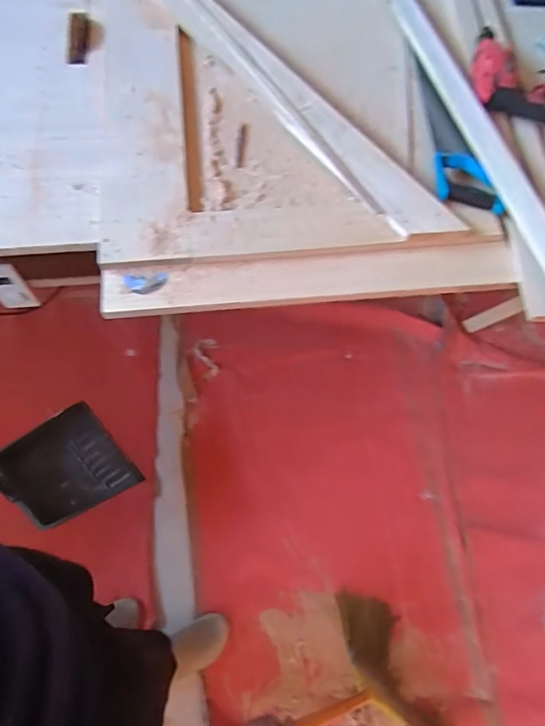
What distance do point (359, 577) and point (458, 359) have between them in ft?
2.69

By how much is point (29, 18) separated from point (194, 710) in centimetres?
170.5

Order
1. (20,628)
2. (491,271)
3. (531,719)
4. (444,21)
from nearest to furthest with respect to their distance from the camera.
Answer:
(20,628)
(491,271)
(531,719)
(444,21)

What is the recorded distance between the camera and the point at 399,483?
4.715ft

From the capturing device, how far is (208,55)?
1.11 meters

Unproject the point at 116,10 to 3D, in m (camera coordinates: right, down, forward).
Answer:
(-0.342, -0.780, 1.182)

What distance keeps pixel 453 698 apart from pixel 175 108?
61.46 inches

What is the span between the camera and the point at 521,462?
4.785 ft

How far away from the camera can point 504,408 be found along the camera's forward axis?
1529 millimetres

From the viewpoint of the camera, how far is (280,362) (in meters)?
1.67

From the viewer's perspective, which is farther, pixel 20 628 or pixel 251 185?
pixel 251 185

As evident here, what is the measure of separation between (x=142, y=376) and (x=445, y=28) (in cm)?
134.8

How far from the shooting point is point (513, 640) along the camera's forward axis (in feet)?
3.90

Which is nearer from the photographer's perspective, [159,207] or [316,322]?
[159,207]

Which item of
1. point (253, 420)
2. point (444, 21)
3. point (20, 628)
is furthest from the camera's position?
point (253, 420)

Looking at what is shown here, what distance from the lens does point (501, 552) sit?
4.403ft

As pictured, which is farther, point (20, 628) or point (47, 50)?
point (47, 50)

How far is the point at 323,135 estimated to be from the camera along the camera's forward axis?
94.8 cm

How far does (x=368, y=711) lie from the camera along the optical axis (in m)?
1.11

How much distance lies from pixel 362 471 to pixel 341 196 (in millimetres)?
892

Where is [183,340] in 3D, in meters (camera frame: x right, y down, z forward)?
(-0.306, -0.068, 1.684)

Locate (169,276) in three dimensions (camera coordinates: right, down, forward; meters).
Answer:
(-0.172, -0.143, 0.840)

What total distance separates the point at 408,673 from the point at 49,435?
1156mm
